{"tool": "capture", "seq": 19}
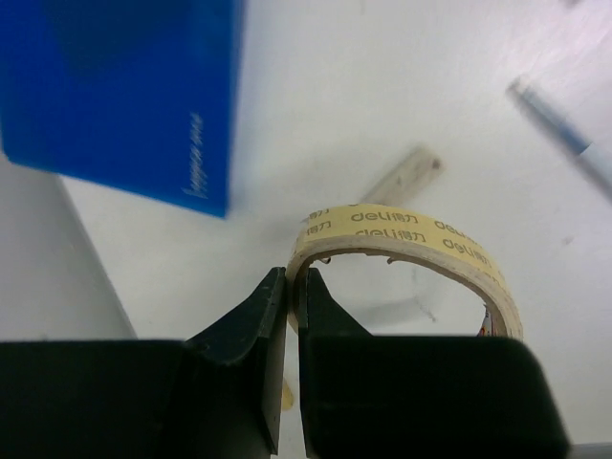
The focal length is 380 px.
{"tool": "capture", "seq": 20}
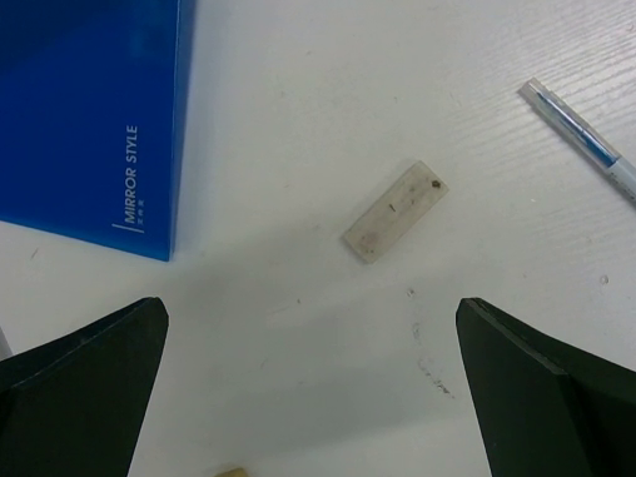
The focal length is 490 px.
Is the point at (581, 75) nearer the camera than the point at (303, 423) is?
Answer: yes
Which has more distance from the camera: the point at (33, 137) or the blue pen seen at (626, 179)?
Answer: point at (33, 137)
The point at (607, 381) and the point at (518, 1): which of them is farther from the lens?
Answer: point at (518, 1)
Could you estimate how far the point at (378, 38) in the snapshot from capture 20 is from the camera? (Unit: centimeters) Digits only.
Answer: 24.0
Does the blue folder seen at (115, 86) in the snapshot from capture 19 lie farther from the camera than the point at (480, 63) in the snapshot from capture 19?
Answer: yes
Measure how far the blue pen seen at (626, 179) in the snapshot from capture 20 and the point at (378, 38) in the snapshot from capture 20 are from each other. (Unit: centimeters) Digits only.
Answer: 13.3
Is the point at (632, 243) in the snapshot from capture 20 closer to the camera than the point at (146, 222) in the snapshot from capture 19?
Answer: yes
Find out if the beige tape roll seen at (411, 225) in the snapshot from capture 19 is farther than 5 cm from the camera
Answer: yes
